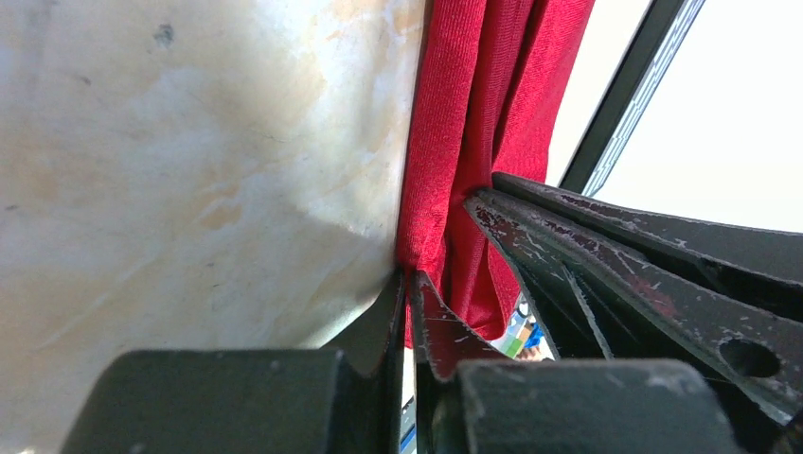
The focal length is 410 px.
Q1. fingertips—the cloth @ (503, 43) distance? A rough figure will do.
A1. 0.08 m

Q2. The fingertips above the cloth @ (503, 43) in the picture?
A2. no

